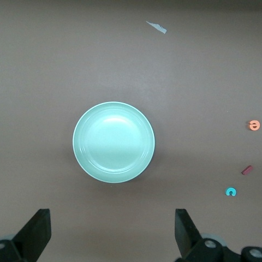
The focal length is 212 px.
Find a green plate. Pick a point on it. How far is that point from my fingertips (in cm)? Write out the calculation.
Where the fingertips would meet: pixel (113, 213), depth ≈ 16.4 cm
Green plate: pixel (114, 142), depth ≈ 52.6 cm
Ahead = object depth - fingertip depth = 52.6 - 16.4 = 36.2 cm
Right of the fingertips ≈ -2.0 cm
Down from the fingertips ≈ -4.0 cm
Straight-line distance = √(ahead² + right² + down²) = √(36.2² + (-2.0)² + (-4.0)²) = 36.5 cm
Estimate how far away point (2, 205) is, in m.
0.553
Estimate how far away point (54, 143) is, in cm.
53.6
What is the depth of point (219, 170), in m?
0.534
